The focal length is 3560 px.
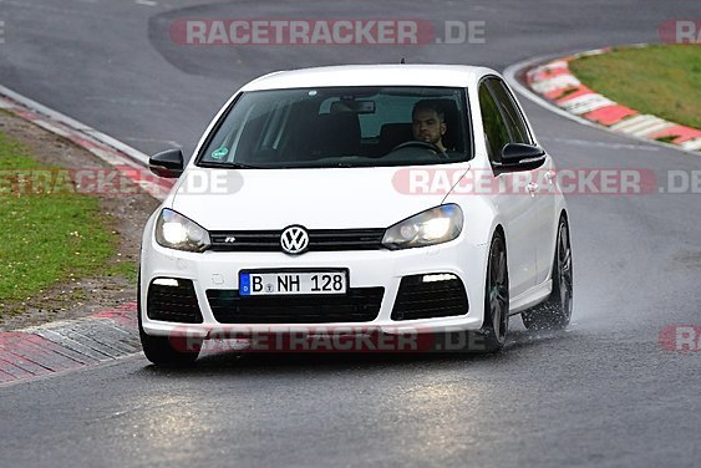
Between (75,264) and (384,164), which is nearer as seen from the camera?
(384,164)

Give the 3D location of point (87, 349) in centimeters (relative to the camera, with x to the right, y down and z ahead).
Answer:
(-149, 65, 2023)

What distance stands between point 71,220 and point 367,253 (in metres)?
10.0

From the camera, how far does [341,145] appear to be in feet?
64.7

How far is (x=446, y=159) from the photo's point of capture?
19345 mm

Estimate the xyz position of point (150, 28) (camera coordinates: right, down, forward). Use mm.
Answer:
(-2822, -2901, 50094)

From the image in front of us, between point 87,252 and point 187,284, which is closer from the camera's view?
point 187,284

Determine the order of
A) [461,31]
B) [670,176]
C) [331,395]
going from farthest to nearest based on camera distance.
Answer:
[461,31], [670,176], [331,395]

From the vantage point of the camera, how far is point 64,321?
839 inches

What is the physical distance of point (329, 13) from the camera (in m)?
54.8

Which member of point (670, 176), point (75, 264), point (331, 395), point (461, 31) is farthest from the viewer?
point (461, 31)

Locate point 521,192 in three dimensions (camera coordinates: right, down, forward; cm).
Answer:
(96, -23, 2002)

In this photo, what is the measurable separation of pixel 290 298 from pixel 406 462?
13.9 ft

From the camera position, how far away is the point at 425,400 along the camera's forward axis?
626 inches

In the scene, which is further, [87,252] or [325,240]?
[87,252]

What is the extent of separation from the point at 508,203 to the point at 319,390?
9.82 ft

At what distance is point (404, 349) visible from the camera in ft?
62.3

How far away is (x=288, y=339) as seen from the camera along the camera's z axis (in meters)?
18.0

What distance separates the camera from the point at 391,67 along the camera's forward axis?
69.6ft

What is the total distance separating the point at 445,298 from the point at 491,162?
183cm

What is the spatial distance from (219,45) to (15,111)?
1170 centimetres

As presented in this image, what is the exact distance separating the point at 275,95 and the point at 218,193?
80.4 inches

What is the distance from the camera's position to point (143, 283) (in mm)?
18465
